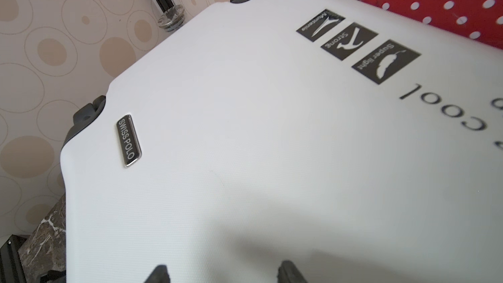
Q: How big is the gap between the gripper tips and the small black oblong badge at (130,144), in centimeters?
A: 13.5 cm
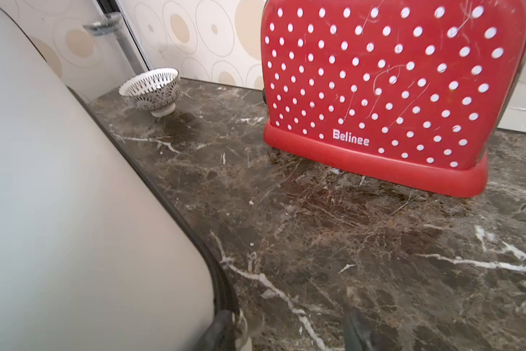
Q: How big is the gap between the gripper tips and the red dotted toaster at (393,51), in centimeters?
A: 21.3 cm
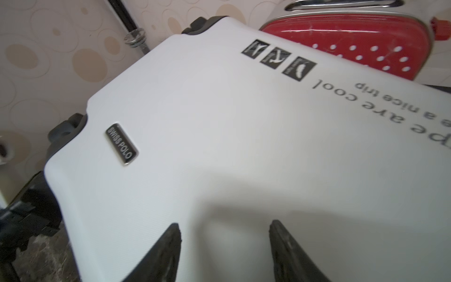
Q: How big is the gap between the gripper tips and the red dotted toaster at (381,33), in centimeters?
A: 28.7 cm
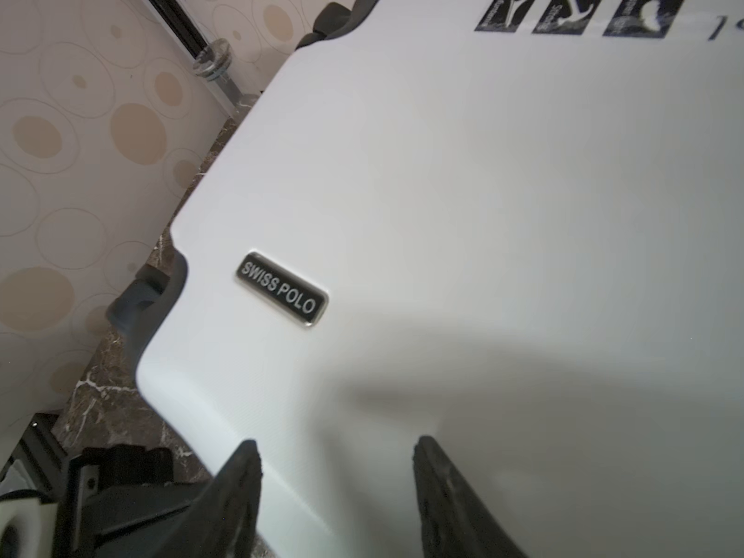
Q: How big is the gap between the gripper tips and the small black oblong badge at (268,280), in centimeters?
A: 8.5 cm
